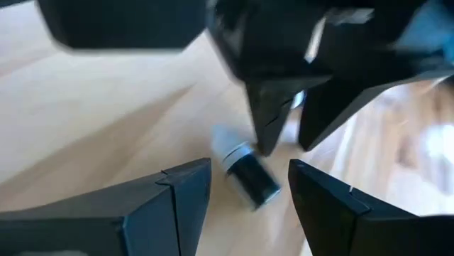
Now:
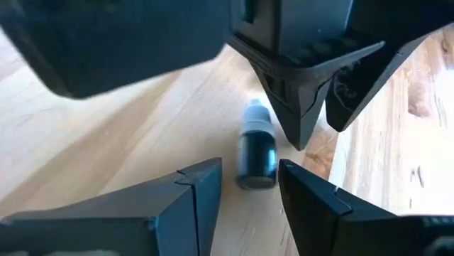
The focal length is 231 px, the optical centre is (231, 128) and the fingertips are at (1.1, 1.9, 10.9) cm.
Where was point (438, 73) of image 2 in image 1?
[427, 129]
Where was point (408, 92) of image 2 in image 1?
[399, 143]
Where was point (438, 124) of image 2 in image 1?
[422, 176]
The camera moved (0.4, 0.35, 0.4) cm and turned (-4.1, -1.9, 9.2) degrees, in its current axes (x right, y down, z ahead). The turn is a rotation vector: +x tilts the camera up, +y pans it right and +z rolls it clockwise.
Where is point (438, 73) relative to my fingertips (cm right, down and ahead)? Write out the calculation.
In image 1: (427, 129)
Lens distortion: small
With the camera's turn undone = (427, 129) rotated by (4.1, 1.9, -9.2) degrees = (438, 79)
Shift in y = 79 - 73 = 6 px, too small to triangulate
Depth ≈ 19.0 cm
Right of the camera ≈ 17.2 cm
Down from the camera ≈ -4.5 cm
Offset = (right, down, depth) - fingertips = (17.2, -4.5, 19.0) - (1.1, 1.9, 10.9) = (16.1, -6.4, 8.1) cm
Is that point where the fingertips would close? no
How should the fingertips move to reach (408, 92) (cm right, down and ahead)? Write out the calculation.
In image 1: (399, 143)
Lens distortion: small
With the camera's turn undone = (399, 143) rotated by (4.1, 1.9, -9.2) degrees = (410, 98)
Shift in y = 98 - 92 = 6 px, too small to triangulate
Depth ≈ 17.0 cm
Right of the camera ≈ 13.3 cm
Down from the camera ≈ -2.6 cm
Offset = (right, down, depth) - fingertips = (13.3, -2.6, 17.0) - (1.1, 1.9, 10.9) = (12.2, -4.5, 6.1) cm
Is that point where the fingertips would close? no
